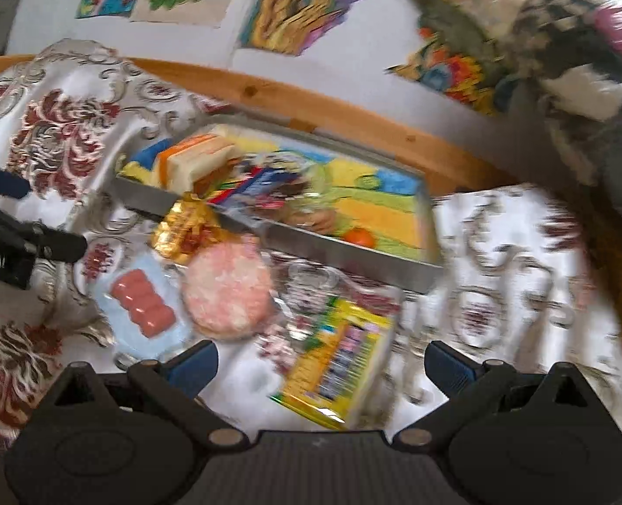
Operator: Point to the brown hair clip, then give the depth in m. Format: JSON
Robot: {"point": null, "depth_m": null}
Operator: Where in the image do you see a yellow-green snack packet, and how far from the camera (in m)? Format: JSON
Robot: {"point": [340, 372], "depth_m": 0.225}
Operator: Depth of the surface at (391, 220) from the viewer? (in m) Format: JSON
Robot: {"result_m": 0.400}
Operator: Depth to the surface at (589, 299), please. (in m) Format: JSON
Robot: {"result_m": 0.283}
